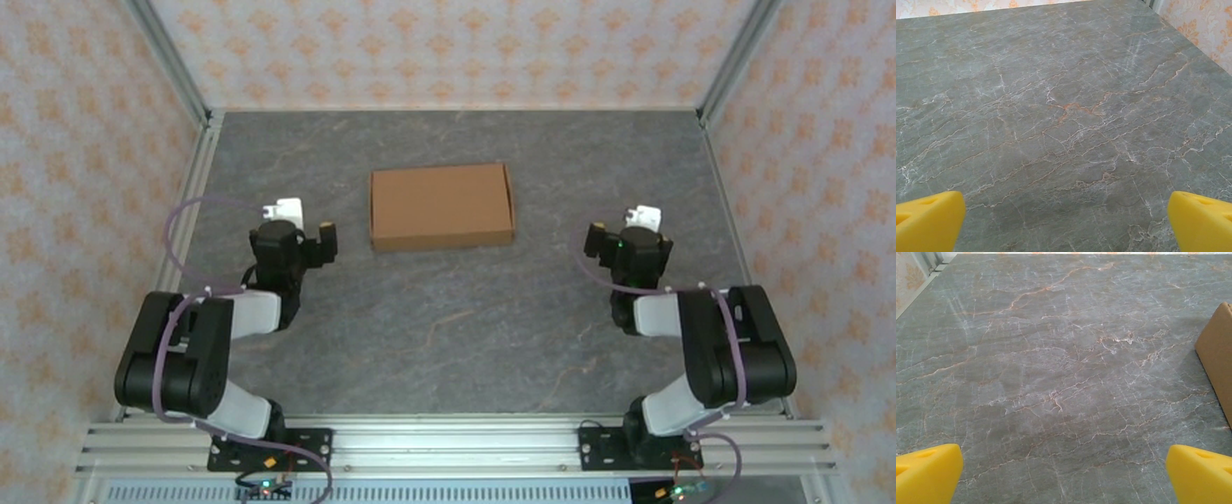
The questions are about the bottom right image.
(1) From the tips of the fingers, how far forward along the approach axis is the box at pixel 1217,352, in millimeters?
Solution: 107 millimeters.
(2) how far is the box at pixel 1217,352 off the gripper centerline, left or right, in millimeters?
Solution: 136 millimeters to the right.
